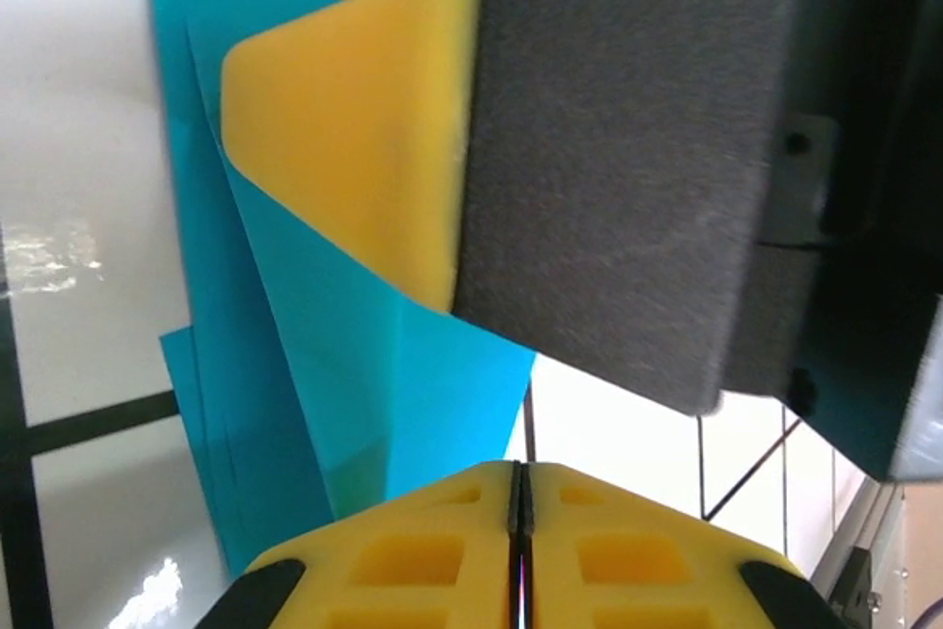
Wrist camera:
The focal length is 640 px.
What's the distance from the claw tips to the tile at x=134, y=565? Round it. 0.05 metres
